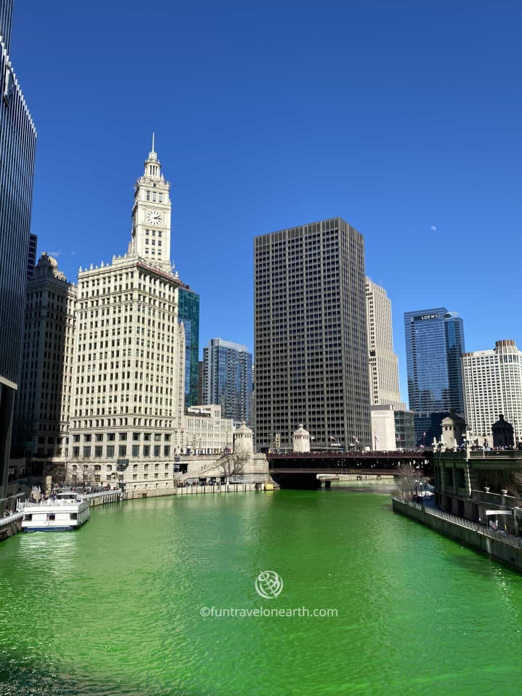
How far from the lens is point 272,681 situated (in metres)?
32.3

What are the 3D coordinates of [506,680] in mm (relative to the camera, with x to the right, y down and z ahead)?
(13630, 18420, 31910)

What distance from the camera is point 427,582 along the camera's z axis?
173ft

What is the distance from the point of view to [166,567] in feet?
200

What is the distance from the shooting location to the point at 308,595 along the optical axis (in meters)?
49.2

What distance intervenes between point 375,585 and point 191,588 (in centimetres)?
1656

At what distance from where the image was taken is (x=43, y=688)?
3157 centimetres

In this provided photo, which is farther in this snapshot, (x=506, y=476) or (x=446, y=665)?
(x=506, y=476)

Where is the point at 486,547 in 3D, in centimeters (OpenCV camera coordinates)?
(2478, 2201, 6325)

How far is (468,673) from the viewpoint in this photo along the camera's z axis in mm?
32931

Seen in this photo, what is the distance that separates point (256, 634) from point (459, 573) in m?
24.9

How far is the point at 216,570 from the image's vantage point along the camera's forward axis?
5909cm

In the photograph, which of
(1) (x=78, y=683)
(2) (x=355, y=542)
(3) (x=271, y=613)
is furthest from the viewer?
(2) (x=355, y=542)

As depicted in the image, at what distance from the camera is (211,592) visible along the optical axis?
1994 inches

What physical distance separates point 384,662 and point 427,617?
9.77m

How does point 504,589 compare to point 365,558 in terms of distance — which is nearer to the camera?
point 504,589

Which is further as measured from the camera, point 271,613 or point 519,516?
point 519,516

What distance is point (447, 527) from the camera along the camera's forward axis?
78.0m

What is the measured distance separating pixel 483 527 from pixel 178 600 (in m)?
38.5

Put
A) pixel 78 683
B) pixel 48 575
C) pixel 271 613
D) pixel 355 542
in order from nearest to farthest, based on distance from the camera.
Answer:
pixel 78 683 < pixel 271 613 < pixel 48 575 < pixel 355 542

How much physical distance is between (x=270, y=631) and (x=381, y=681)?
1050cm

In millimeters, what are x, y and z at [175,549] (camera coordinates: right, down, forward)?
(-10356, 24501, 70662)

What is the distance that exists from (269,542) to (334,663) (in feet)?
137
